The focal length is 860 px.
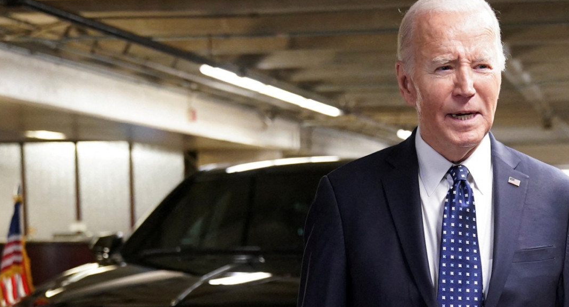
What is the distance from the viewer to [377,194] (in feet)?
5.38

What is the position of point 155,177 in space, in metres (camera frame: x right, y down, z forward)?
(-2.74, 0.50, 18.31)

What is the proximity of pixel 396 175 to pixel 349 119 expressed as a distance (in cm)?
1748

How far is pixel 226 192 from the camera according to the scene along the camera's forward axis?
13.0 feet

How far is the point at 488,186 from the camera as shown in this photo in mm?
1653

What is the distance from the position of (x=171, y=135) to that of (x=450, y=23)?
13536mm

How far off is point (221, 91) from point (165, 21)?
561 centimetres

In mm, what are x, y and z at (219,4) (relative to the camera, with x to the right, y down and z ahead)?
(-591, -1369, 7938)

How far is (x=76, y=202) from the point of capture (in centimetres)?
1665

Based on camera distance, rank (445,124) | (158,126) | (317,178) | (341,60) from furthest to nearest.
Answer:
(158,126) → (341,60) → (317,178) → (445,124)

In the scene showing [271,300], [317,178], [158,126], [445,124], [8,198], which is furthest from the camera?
[8,198]

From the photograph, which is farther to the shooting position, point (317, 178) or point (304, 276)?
point (317, 178)

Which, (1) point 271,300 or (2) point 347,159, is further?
(2) point 347,159

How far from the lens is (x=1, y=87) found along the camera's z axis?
9.42 metres

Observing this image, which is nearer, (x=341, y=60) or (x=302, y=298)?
(x=302, y=298)

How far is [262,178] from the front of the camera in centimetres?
392

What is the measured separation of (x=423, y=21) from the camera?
1.58 m

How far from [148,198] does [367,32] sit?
409 inches

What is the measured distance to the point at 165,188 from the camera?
18729 millimetres

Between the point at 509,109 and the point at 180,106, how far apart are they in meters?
7.51

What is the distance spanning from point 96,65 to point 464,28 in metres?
10.3

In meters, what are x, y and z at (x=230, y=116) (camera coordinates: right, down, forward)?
(-1.01, -0.69, 16.10)

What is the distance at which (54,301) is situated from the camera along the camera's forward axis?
3.25 m
